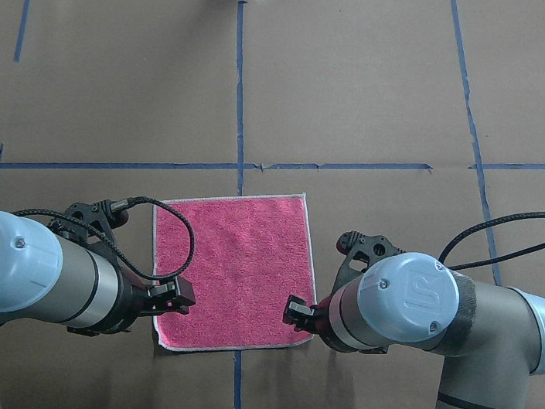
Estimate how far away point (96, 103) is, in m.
0.938
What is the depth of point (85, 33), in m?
0.991
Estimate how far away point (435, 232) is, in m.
0.860
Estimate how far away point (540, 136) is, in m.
0.926
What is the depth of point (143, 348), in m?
0.791
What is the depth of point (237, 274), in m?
0.826
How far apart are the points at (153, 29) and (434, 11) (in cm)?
52.8
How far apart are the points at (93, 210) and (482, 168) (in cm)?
64.5
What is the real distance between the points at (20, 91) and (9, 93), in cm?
1.9
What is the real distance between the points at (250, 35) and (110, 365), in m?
0.623
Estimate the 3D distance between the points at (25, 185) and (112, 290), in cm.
45.3
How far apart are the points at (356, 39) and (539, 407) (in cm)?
67.7
